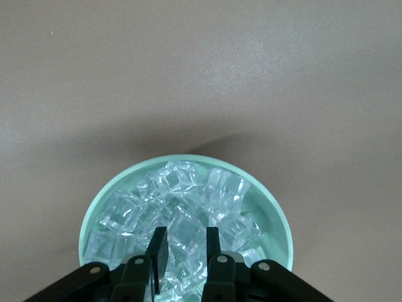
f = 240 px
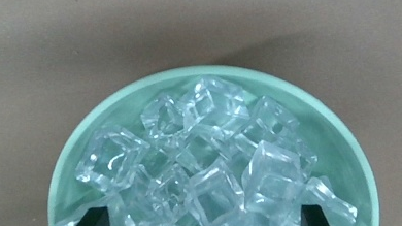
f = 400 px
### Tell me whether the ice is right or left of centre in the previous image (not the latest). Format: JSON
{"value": "left"}

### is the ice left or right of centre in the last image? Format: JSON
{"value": "left"}

